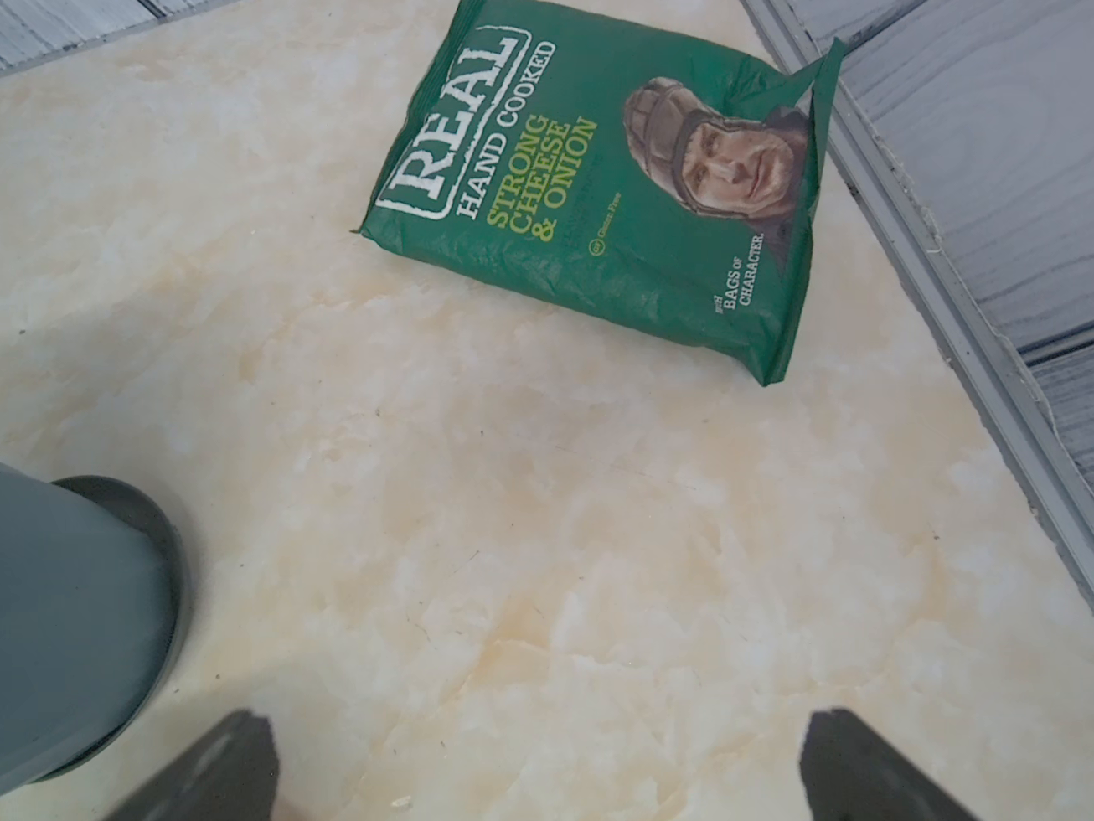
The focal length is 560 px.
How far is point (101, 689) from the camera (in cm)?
22.5
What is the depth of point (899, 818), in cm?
6.8
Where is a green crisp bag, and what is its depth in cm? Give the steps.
Location: (606, 162)
Edges: (423, 79), (811, 216)
Apparent span = √((811 − 423)² + (216 − 79)²) = 411 px
Real span ≈ 24.0 cm
Distance from the camera = focal length × real span ÷ apparent span = 560 × 24.0 ÷ 411 = 32.7 cm
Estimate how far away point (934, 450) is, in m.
0.28
